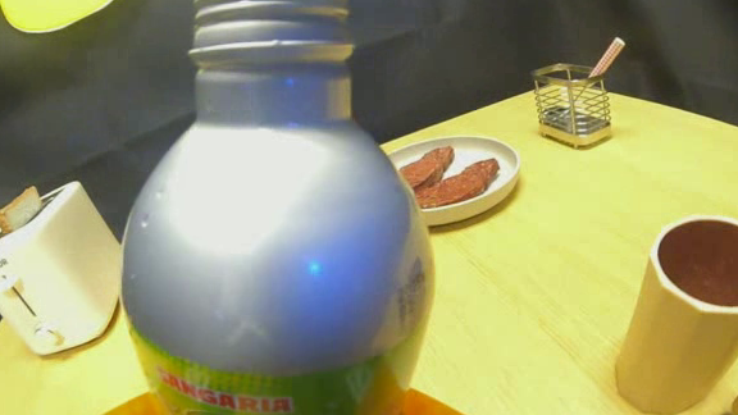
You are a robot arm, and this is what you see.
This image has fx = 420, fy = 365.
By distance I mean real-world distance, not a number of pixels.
Q: What's the spatial distance between pixel x=505, y=130 and pixel x=322, y=282? Round it. Reply in plain English.
A: Just about 62 centimetres.
Q: What's the spatial distance between pixel x=229, y=279 and pixel x=74, y=112? Round it. Reply in plain English.
A: Just about 66 centimetres.
Q: What's the spatial distance between pixel x=587, y=118 and pixel x=638, y=258? Round it. Reply in plain English.
A: Just about 31 centimetres.
Q: Depth estimate for pixel x=587, y=118, please. Round it. Reply in plain English.
A: The depth is 53 centimetres.
